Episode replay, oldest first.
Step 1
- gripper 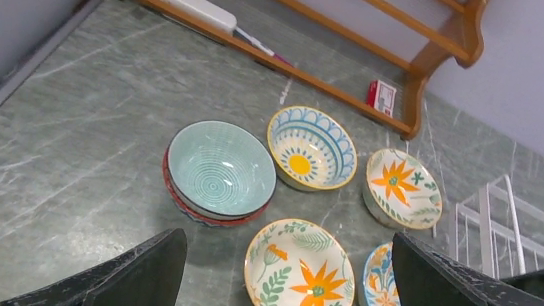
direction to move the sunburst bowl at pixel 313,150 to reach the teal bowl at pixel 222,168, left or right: left
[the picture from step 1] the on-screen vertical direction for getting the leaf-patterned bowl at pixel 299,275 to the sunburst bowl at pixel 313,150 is up
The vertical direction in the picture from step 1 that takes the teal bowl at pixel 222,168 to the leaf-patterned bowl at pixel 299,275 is down.
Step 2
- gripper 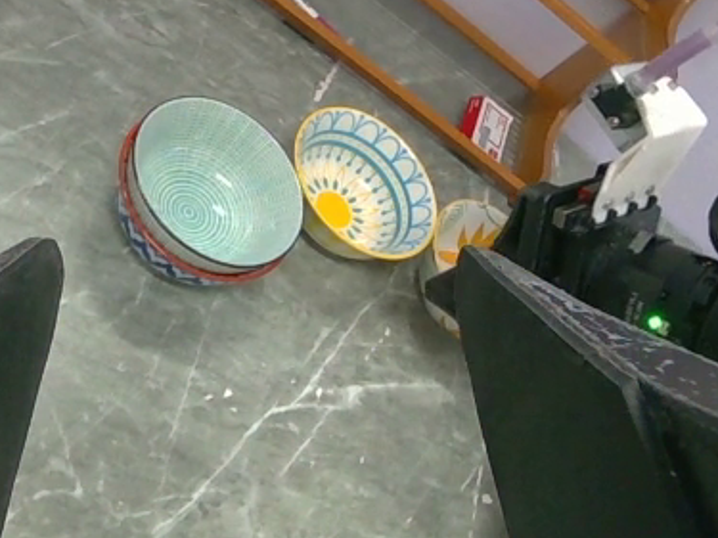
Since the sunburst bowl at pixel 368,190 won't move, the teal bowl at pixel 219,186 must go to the right in the image to meet it.
